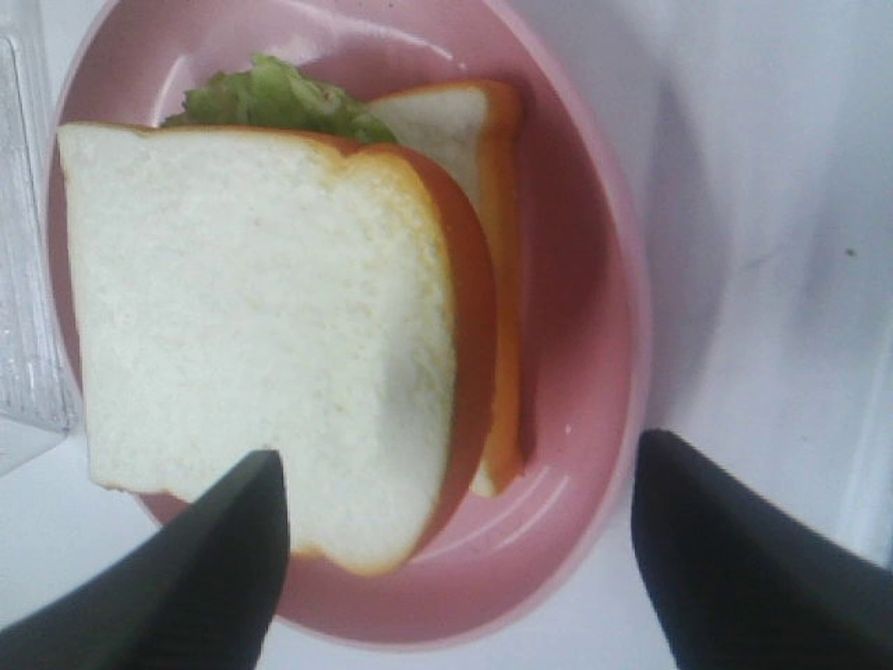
In the tool frame, the pink plate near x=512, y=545 is offset from the fingertips by 0.020 m to the right, 0.064 m down and 0.063 m forward.
